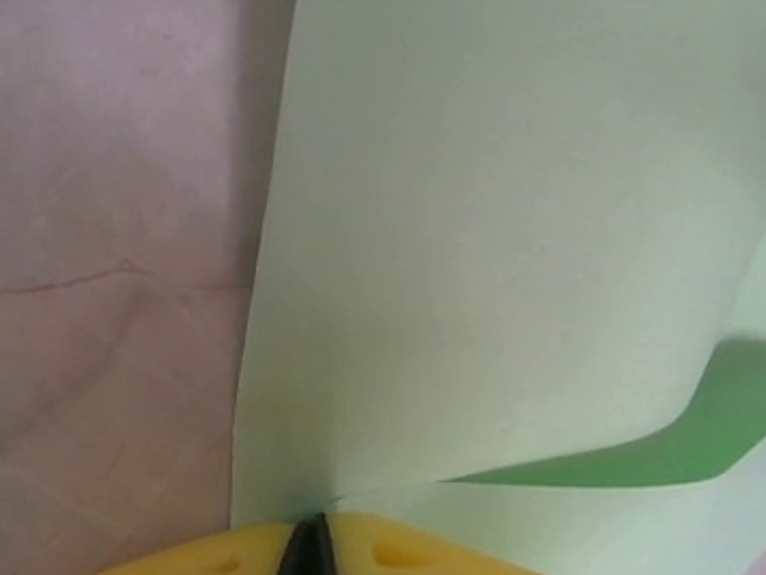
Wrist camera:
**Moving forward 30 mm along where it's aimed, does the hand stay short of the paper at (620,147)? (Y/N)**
N

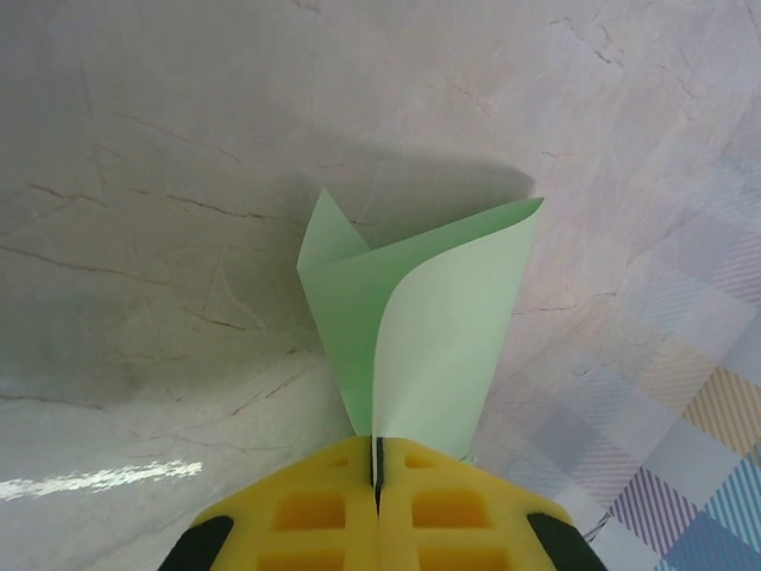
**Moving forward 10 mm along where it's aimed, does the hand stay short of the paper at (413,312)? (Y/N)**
Y

